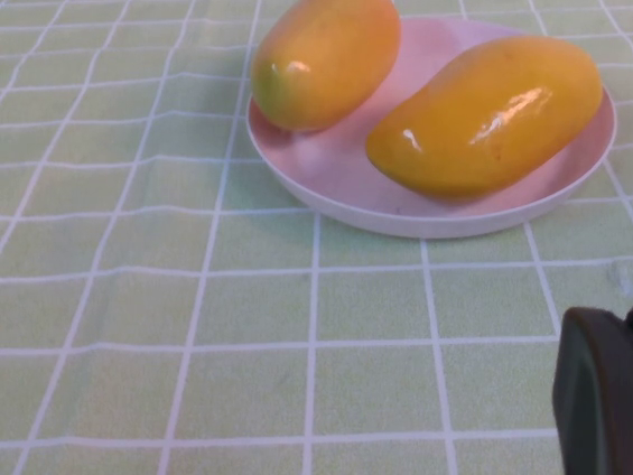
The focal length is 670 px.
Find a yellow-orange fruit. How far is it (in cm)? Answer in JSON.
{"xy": [329, 52], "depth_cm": 31.3}
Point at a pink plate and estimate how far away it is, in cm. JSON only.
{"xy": [325, 169], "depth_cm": 34.0}
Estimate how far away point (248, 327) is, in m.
0.27
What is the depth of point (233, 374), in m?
0.25
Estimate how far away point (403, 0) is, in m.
0.49
